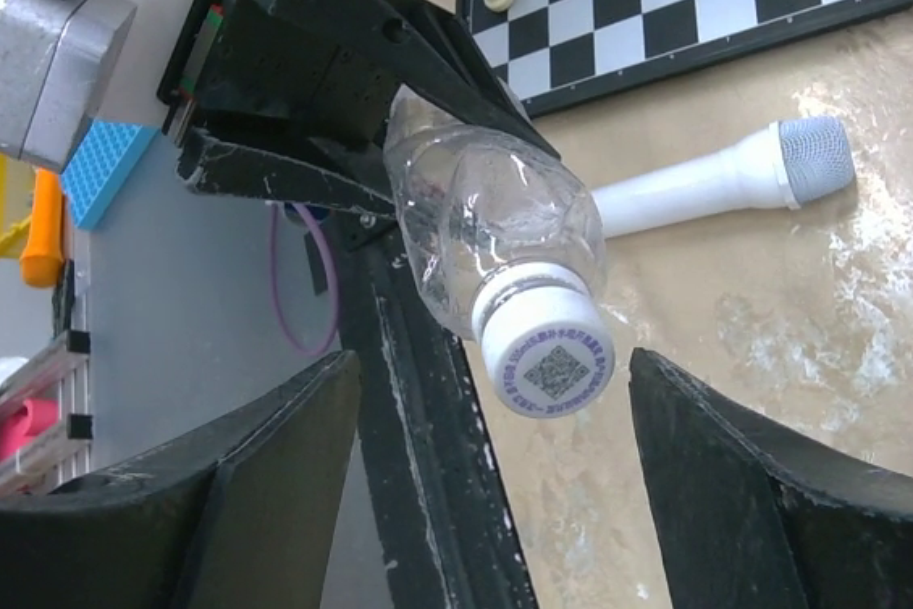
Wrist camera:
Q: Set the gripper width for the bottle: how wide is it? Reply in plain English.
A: Approximately 6.0 centimeters.
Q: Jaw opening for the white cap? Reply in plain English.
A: Best guess: 2.7 centimeters.
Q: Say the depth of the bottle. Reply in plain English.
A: The depth is 17.0 centimeters.
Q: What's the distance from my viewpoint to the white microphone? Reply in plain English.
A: Estimated at 32.8 centimeters.
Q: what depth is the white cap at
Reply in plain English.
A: 13.8 centimeters or so.
